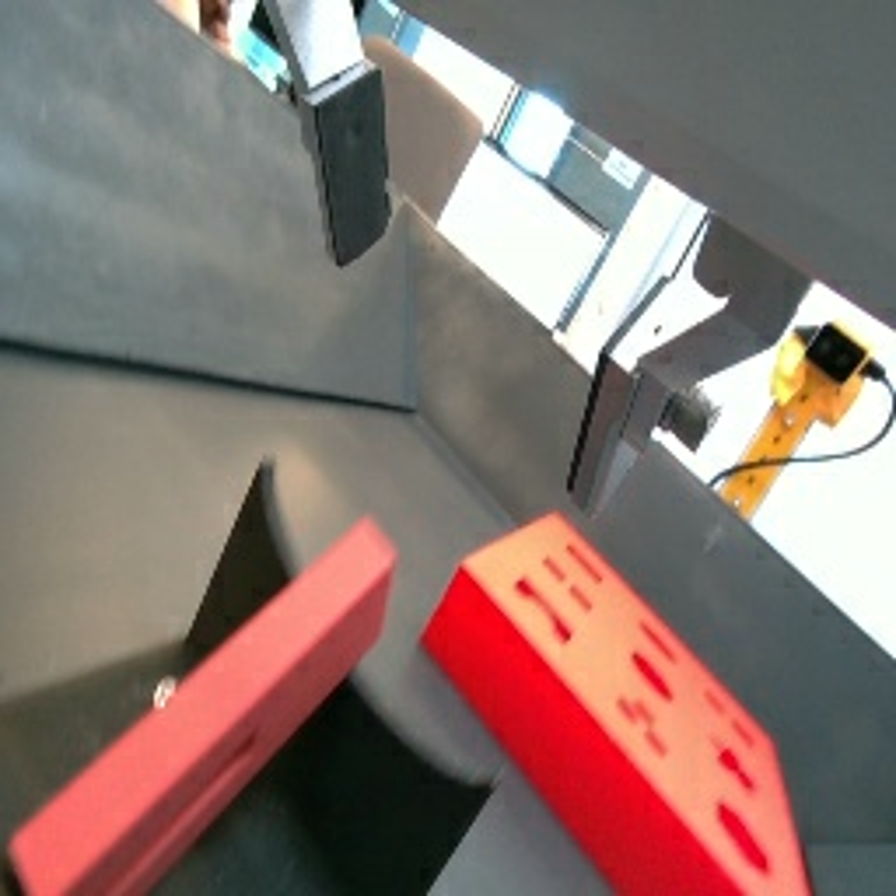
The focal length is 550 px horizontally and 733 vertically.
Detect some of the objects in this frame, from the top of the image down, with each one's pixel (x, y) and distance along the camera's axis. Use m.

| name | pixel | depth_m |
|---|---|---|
| beige chair | [432, 138] | 1.509 |
| yellow device | [817, 383] | 0.552 |
| red rectangular block | [659, 775] | 0.289 |
| red rectangular block | [141, 803] | 0.122 |

